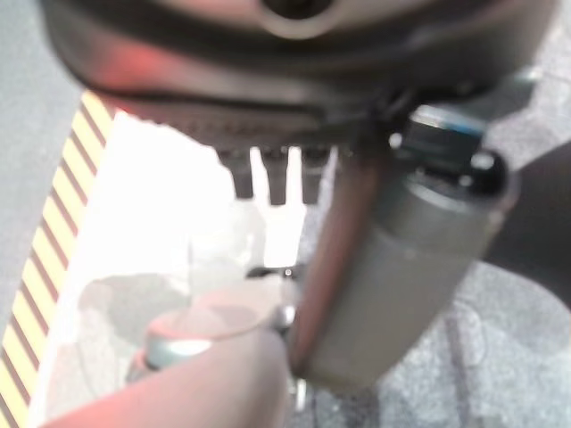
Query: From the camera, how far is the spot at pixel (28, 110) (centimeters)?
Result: 49.0 cm
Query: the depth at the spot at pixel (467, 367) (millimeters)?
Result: 491 mm
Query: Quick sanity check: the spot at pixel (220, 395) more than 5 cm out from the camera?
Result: Yes
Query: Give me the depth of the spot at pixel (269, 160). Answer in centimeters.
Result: 13.4 cm
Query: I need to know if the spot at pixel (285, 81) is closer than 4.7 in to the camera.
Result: Yes
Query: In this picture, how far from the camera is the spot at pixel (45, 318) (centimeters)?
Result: 45.4 cm
